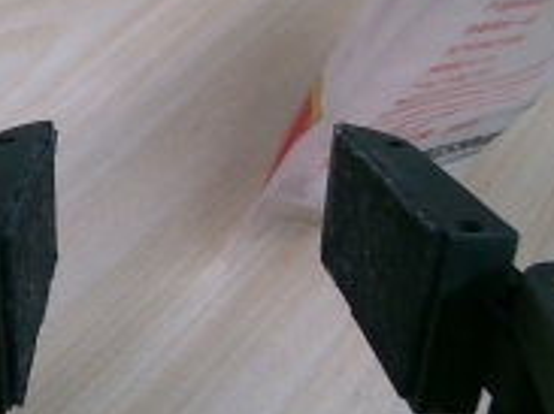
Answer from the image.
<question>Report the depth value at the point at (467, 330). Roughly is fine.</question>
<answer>9 centimetres</answer>
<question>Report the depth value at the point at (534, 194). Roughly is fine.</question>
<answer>25 centimetres</answer>
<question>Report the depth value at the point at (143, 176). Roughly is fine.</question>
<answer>19 centimetres</answer>
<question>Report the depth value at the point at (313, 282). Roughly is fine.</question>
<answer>20 centimetres</answer>
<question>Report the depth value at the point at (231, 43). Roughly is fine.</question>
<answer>23 centimetres</answer>
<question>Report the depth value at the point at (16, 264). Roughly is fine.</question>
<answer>8 centimetres</answer>
